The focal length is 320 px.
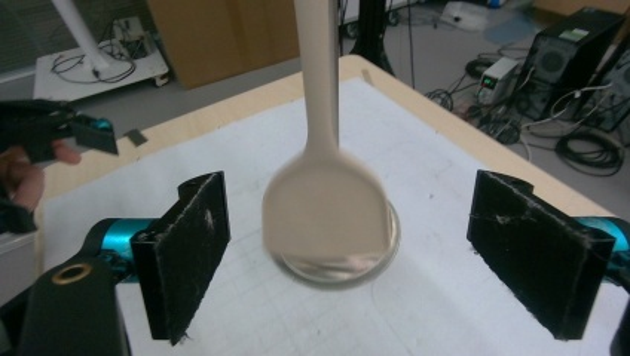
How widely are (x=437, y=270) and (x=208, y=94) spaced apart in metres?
1.716

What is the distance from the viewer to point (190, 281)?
78 millimetres

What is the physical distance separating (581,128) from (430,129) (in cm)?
137.9

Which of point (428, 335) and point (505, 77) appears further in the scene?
point (505, 77)

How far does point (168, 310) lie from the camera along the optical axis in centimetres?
6.8

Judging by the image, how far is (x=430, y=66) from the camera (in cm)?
190.1

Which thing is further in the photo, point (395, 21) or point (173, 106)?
point (395, 21)

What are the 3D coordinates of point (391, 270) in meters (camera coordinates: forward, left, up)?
(0.324, -0.077, -0.094)

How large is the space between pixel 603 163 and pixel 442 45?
3.835 ft

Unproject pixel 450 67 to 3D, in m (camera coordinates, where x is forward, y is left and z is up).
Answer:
(1.869, -0.791, 0.640)

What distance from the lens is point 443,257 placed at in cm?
33.0

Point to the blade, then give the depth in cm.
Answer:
(327, 215), 23.1 cm

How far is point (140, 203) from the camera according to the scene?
1.326 feet

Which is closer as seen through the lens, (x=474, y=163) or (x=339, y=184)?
(x=339, y=184)

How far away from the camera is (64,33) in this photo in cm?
210.0

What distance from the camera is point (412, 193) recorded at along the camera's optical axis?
390 millimetres

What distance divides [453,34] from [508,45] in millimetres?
344

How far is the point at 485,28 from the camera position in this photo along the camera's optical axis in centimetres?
218.6
